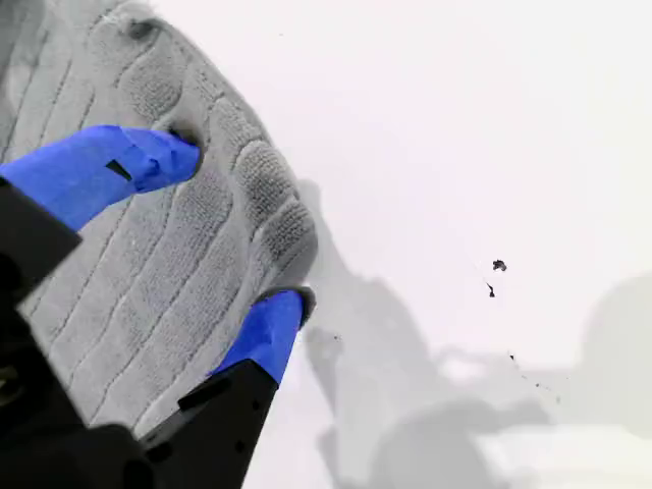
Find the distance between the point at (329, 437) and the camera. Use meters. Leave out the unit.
0.173

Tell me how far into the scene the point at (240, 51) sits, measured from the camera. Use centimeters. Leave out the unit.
17.8

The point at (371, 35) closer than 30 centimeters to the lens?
Yes

